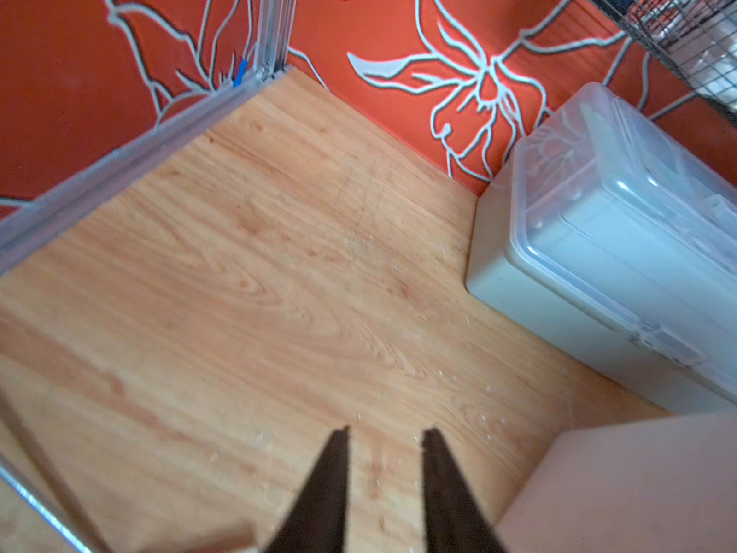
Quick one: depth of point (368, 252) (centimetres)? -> 37.7 centimetres.
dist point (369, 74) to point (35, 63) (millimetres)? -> 367 millimetres.
